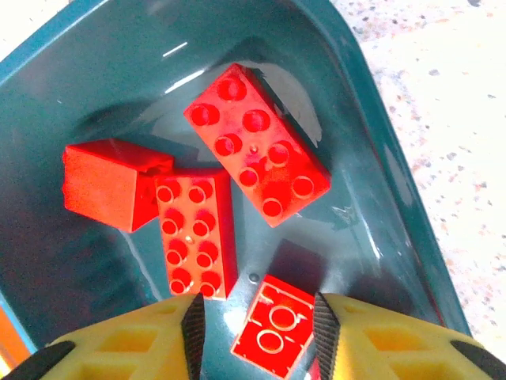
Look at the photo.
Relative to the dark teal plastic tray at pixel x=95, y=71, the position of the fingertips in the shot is lower.
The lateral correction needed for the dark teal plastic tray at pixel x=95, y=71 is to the left.
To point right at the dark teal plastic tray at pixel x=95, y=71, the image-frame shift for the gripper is up.
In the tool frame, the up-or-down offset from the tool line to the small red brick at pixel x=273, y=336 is 5.7 cm down.
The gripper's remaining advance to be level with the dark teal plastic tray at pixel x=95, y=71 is 5.5 cm.
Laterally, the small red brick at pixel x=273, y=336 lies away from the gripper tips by 0.8 cm to the right.
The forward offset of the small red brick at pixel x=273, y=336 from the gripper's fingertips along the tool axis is 3.6 cm.
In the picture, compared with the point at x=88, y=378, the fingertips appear higher.
